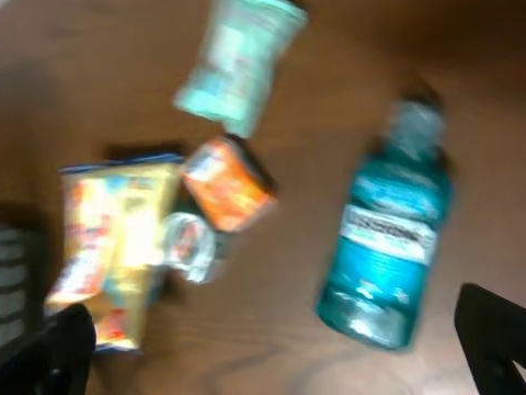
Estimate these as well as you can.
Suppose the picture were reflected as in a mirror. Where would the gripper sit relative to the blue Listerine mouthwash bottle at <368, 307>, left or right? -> right
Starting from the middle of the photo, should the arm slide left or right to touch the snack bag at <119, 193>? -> left
